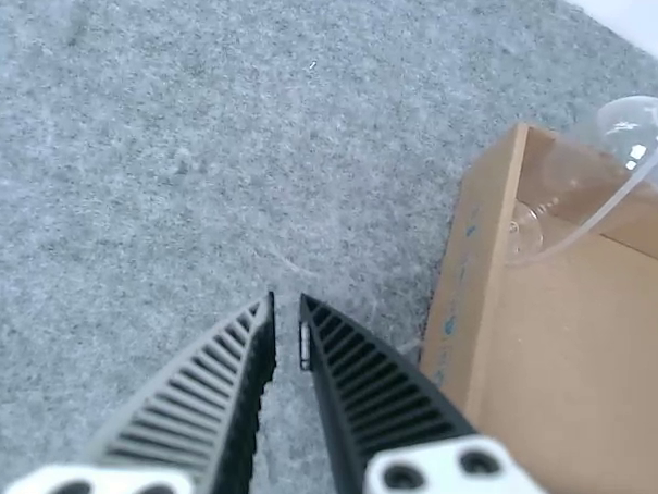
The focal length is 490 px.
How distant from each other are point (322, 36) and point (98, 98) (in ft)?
0.41

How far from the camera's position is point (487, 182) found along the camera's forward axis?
0.750 feet

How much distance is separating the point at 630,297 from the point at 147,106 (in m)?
0.27

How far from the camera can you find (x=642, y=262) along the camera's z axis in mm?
270

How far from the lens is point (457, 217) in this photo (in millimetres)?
253

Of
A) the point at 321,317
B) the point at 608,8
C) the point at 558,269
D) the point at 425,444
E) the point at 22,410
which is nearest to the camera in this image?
the point at 425,444

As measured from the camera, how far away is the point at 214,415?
0.09 metres

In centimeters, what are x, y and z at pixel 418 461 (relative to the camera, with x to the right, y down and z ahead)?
(1.4, 3.3, 7.5)

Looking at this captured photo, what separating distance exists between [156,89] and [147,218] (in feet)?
0.23

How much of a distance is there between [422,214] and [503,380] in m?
0.09

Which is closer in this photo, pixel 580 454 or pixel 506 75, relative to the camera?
pixel 580 454

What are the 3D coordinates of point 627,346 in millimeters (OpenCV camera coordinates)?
(153, 51, 251)

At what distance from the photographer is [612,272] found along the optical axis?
10.43 inches

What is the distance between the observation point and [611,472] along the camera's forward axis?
9.00 inches

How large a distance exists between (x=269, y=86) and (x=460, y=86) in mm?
120

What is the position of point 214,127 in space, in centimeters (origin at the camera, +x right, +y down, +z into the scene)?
(-5.8, -6.0, 25.0)

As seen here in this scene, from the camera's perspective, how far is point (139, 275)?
0.709 ft

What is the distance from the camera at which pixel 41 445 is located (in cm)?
18.7

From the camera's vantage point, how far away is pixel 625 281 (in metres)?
0.27

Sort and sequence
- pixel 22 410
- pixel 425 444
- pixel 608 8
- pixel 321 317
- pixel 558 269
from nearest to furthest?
pixel 425 444 < pixel 321 317 < pixel 22 410 < pixel 558 269 < pixel 608 8

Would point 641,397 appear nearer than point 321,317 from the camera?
No

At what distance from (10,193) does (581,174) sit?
25.6cm

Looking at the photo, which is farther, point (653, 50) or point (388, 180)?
point (653, 50)
